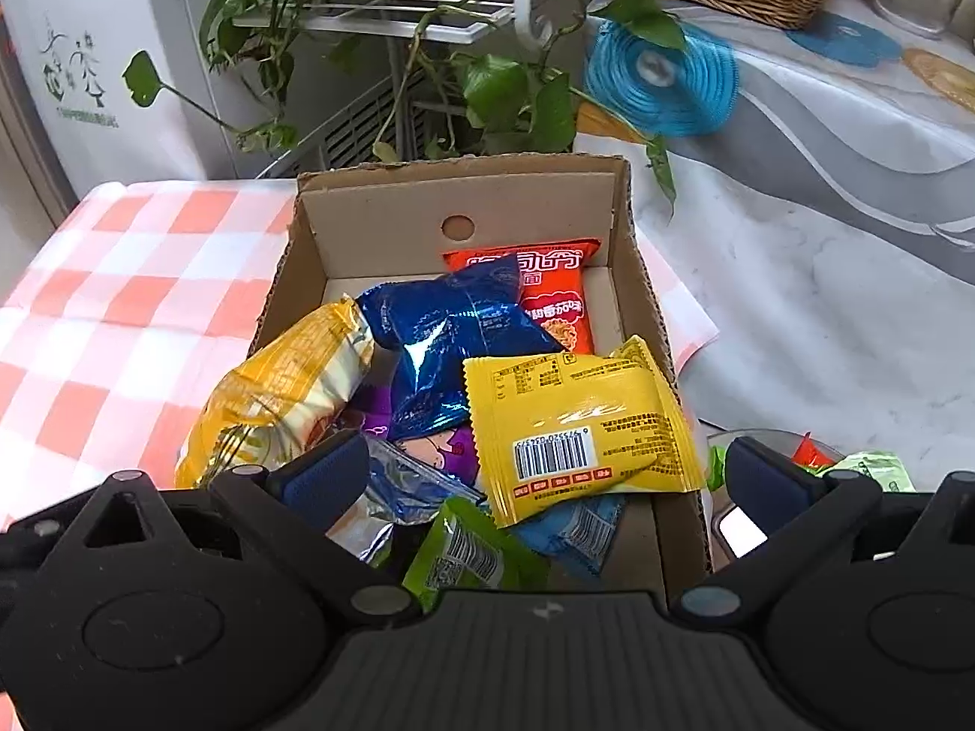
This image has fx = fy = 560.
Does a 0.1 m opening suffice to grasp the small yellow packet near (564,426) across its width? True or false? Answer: True.
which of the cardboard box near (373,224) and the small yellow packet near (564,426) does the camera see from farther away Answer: The farther one is the cardboard box.
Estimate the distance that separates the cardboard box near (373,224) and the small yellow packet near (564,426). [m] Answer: They're about 0.187 m apart.
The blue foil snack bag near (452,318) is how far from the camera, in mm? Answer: It's 228 mm away.
